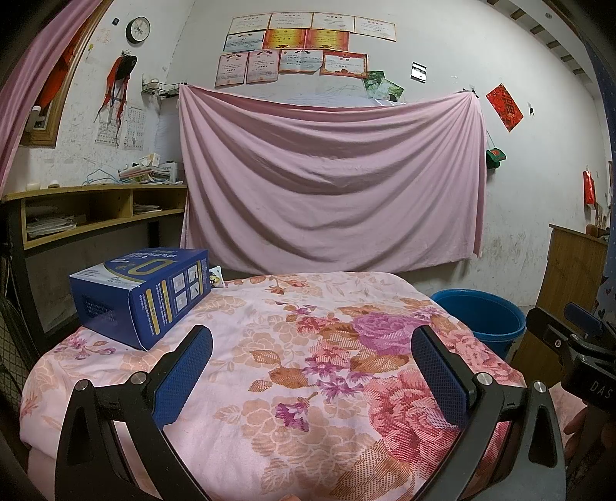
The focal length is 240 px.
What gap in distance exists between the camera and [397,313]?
13.59 inches

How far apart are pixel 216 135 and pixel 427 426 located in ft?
4.66

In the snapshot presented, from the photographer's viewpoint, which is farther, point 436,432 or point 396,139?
point 396,139

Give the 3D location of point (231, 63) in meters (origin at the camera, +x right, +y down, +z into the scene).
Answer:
(-0.494, -1.254, 1.056)

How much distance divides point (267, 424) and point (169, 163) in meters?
1.43

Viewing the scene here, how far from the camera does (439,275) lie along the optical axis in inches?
53.97

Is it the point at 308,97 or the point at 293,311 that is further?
the point at 308,97

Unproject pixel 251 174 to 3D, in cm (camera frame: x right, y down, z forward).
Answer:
(-30.9, -45.7, 118.9)

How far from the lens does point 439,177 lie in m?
1.17

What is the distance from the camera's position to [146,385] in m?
0.06

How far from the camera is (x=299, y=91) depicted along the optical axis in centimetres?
111.9

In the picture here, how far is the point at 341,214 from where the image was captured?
124.1 cm

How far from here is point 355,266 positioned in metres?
1.27

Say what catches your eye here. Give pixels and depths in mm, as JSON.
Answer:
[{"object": "blue box", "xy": [142, 296], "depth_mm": 198}, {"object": "blue bucket", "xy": [481, 320], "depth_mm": 528}, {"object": "small packet", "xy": [216, 278], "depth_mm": 412}, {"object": "floral-covered worktop", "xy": [308, 385], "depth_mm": 186}]

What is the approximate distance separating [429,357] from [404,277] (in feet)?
4.60

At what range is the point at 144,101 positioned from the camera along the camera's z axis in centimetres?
94.4

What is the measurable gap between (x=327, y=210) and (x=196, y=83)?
122.3cm

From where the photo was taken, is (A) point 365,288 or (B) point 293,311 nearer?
(B) point 293,311
